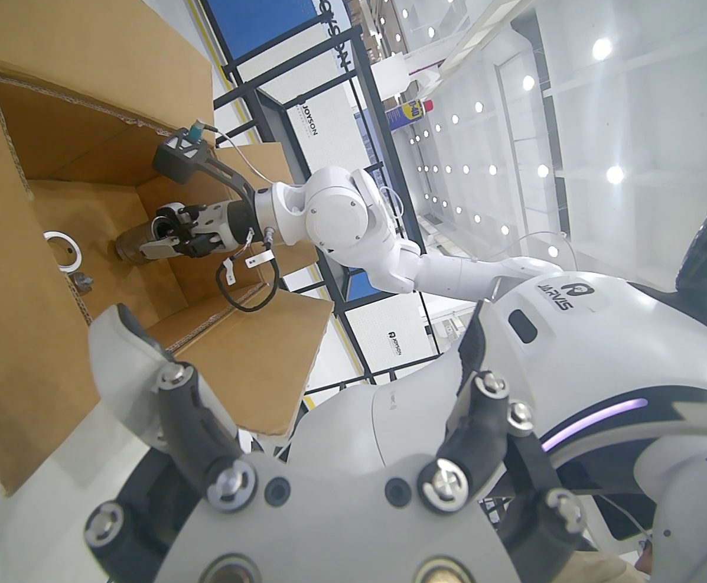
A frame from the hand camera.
(1) the camera and the surface at (x=521, y=50) less than 2 m apart? Write 1 for yes and 0 for no.
Solution: 0
(2) Need to know how much deeper the surface at (x=427, y=74) is than the surface at (x=265, y=103).
Solution: 4.07 m
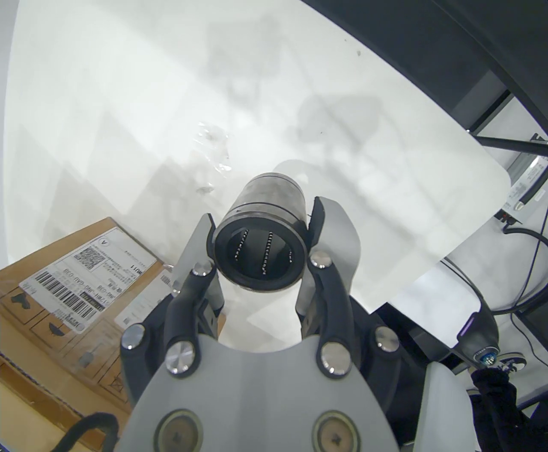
(3) the camera and the surface at (x=406, y=292) less than 0.8 m apart? Write 1 for yes and 0 for no.
Solution: 1
(4) Need to know how much deeper the surface at (x=117, y=178) is than the surface at (x=239, y=94).
Solution: 0.06 m
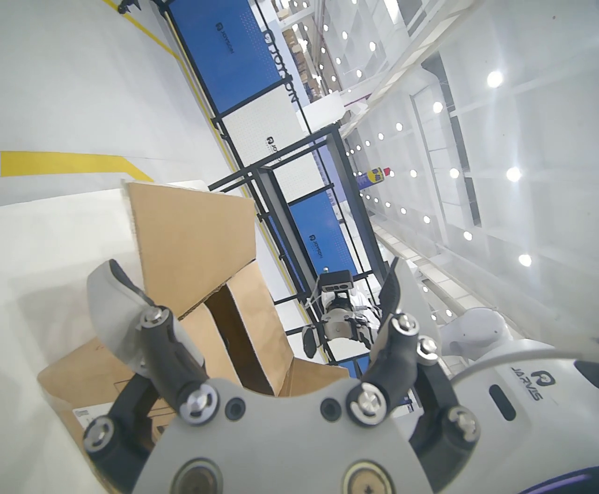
(5) the camera and the surface at (x=79, y=443) less than 0.11 m apart? Write 1 for yes and 0 for no.
Solution: 0
(6) Need to know how much deeper the surface at (x=517, y=415) is than the surface at (x=105, y=367).
Solution: 0.15 m
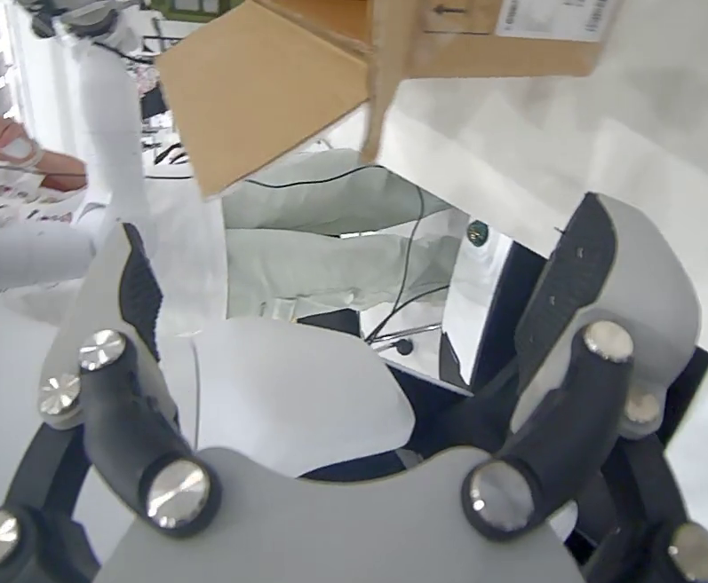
(7) the camera and the surface at (x=705, y=263) less than 0.4 m apart? Write 1 for yes and 0 for no.
Solution: 1
